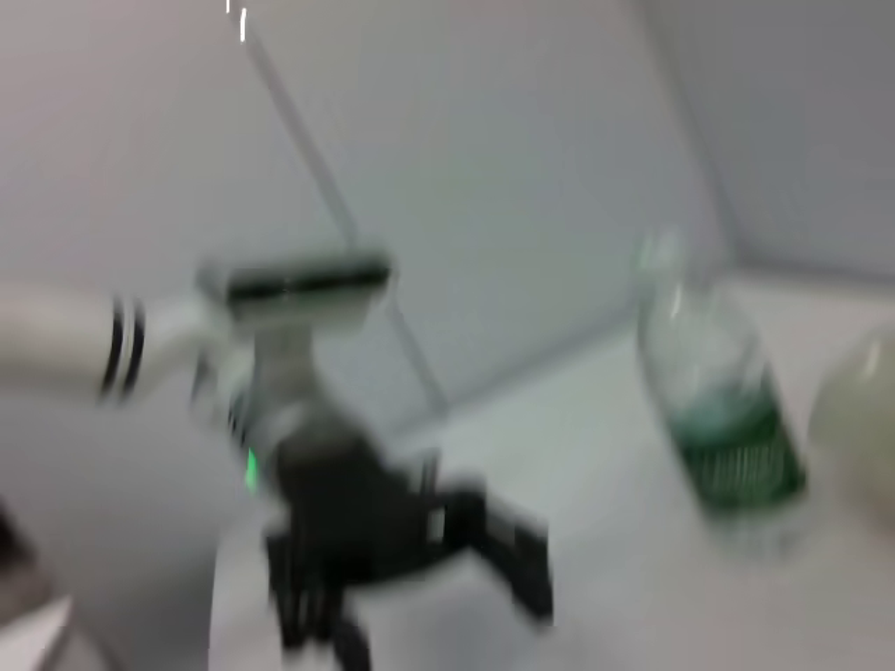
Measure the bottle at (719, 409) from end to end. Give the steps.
Actual size ≈ 16.8 cm
Opposite edges: (661, 237), (767, 549)
Size in the image = √((767 − 661)² + (549 − 237)²) = 330 px
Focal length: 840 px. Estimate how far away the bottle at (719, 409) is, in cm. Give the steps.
Depth = focal length × actual size ÷ size in the image = 840 × 16.8 ÷ 330 = 42.8 cm
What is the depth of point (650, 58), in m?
0.852
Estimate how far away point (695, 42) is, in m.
0.793
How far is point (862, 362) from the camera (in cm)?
47.4
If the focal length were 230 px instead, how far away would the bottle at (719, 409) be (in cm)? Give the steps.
Depth = focal length × actual size ÷ size in the image = 230 × 16.8 ÷ 330 = 11.7 cm
